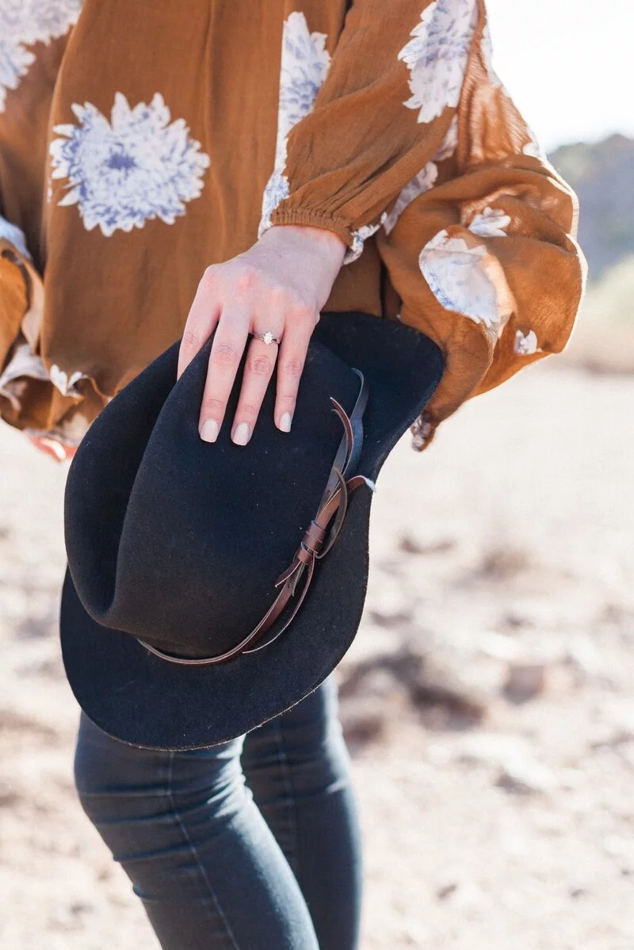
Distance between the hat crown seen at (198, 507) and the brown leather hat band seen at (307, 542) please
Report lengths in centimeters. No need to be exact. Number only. 8
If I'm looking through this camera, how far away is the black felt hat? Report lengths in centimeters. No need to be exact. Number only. 97
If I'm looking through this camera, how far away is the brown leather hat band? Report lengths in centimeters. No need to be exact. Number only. 97
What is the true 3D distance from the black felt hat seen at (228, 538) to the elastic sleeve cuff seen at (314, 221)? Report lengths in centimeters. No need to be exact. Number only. 23
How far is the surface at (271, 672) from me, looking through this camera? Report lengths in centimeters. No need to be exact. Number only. 97
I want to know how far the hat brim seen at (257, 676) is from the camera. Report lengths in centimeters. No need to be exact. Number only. 98
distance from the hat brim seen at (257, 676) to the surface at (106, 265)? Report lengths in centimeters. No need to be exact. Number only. 37
